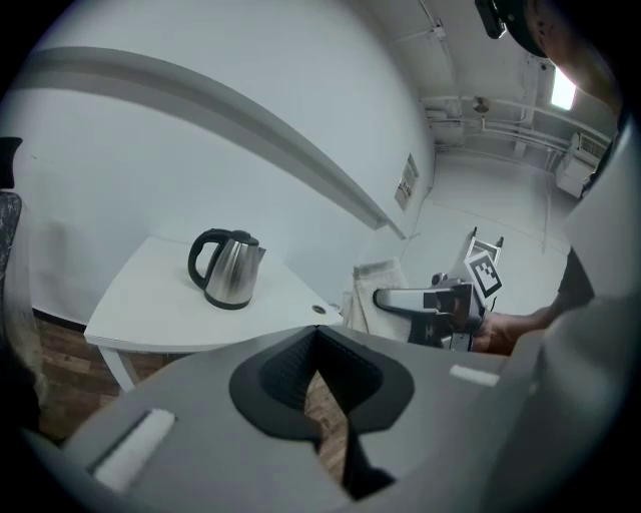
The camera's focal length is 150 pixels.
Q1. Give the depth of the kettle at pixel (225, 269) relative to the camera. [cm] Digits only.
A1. 36.5

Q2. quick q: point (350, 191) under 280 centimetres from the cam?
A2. yes

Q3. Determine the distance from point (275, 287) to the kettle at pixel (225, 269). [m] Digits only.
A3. 0.327

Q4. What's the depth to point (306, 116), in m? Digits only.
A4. 0.565

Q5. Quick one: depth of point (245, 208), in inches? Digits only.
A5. 29.1

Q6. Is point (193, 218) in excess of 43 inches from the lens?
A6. no

